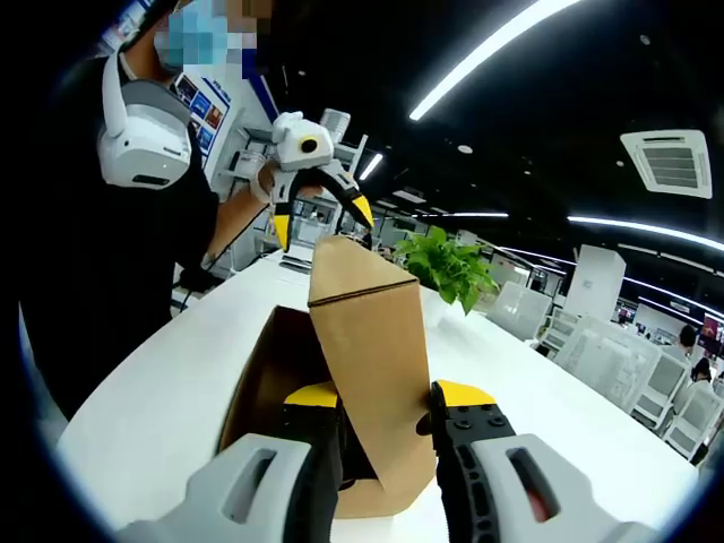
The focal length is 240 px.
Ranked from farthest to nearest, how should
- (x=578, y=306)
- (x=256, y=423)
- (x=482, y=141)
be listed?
1. (x=578, y=306)
2. (x=482, y=141)
3. (x=256, y=423)

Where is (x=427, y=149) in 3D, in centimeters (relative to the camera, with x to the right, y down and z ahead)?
(74.3, -200.3, 337.2)

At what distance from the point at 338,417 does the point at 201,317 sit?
45.1 centimetres

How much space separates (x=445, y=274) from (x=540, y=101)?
2.23 m

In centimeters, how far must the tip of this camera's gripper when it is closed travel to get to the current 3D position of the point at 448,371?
44.1

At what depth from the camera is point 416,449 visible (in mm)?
105

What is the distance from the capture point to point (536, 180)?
285.2 cm

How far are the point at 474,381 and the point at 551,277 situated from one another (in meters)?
5.70

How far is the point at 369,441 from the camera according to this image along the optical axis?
98 millimetres

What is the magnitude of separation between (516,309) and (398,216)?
12.973ft

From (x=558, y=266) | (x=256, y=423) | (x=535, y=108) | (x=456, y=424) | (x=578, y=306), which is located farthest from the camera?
(x=558, y=266)

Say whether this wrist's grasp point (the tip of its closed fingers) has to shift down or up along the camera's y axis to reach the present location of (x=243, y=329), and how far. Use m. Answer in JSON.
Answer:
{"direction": "down", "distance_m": 0.050}

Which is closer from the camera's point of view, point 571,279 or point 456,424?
point 456,424

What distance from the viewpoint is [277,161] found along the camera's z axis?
0.962 ft

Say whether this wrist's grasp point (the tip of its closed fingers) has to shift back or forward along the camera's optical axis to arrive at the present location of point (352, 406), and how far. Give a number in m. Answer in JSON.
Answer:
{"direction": "back", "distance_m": 0.038}

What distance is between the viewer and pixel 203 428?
0.543 ft

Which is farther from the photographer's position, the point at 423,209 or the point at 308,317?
the point at 423,209

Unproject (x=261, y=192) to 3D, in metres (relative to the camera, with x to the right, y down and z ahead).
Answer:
(-0.206, -0.144, 0.361)

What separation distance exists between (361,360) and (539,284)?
6131 millimetres

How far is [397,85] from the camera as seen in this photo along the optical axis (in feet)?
6.66

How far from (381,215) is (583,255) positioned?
15.551 ft

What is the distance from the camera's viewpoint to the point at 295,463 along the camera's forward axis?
0.05 metres

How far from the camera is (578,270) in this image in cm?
397.6

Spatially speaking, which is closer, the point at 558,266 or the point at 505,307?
the point at 505,307

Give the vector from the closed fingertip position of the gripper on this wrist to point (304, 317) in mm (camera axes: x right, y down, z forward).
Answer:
(-130, 10, 232)

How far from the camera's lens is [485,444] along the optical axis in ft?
0.18

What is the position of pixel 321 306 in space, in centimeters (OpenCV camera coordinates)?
(-2.0, 1.0, 7.8)
